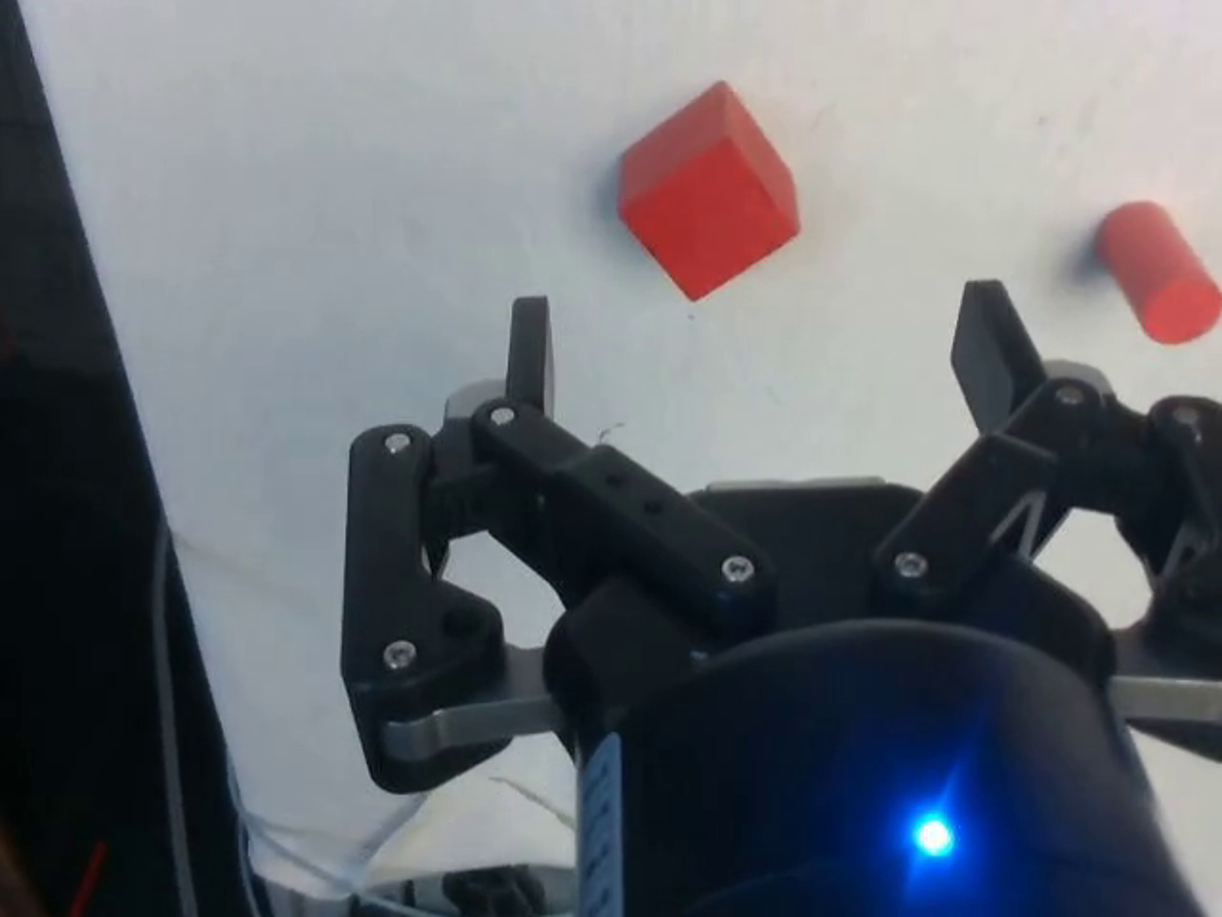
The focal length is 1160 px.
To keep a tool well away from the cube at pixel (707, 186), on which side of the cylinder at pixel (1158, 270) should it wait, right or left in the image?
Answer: right
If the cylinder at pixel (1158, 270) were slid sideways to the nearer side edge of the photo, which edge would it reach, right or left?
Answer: right
